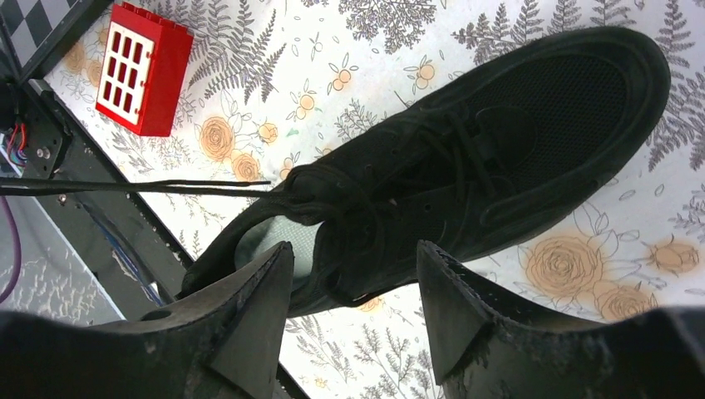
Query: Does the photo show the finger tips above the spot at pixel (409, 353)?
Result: yes
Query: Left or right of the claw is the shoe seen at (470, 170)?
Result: right
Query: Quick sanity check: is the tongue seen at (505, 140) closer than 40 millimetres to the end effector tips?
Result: no
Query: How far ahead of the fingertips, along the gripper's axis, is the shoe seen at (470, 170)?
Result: approx. 39 millimetres
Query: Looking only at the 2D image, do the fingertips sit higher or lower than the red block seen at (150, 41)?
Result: lower
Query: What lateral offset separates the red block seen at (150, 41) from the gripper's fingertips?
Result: 169 millimetres left
